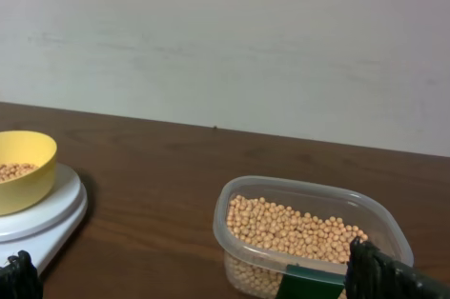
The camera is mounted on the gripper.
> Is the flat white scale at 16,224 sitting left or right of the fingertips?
left
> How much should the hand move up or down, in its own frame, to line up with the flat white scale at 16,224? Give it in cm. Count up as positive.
-10.2
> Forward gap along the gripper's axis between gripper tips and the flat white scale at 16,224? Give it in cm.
17.8
